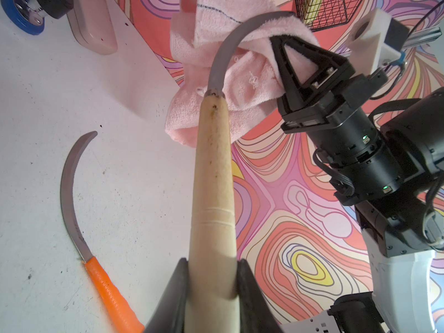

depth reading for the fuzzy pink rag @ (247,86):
21.7 centimetres
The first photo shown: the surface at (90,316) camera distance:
21.9 centimetres
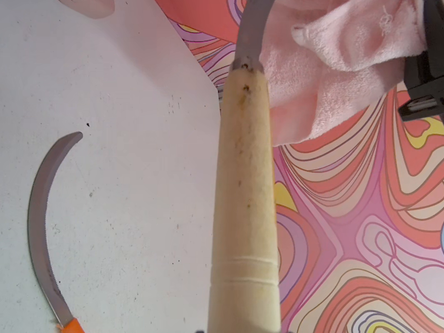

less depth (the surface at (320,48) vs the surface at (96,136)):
the surface at (320,48)
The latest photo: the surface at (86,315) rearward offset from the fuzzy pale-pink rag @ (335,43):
3.8 centimetres
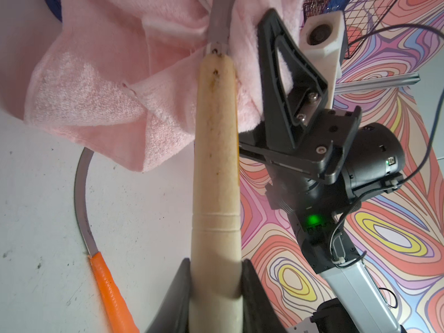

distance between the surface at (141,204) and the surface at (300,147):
30.3 centimetres
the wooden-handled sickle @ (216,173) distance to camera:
8.0 centimetres
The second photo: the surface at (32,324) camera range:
21.3 centimetres
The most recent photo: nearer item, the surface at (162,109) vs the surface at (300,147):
the surface at (162,109)
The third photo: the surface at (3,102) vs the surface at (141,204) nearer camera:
the surface at (3,102)
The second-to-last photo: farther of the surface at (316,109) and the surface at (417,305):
the surface at (417,305)
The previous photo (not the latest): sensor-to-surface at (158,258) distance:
38.9 centimetres
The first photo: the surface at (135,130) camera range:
37.5 centimetres
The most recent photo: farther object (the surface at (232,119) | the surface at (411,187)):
the surface at (411,187)
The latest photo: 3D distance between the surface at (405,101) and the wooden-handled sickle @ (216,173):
107.9 centimetres
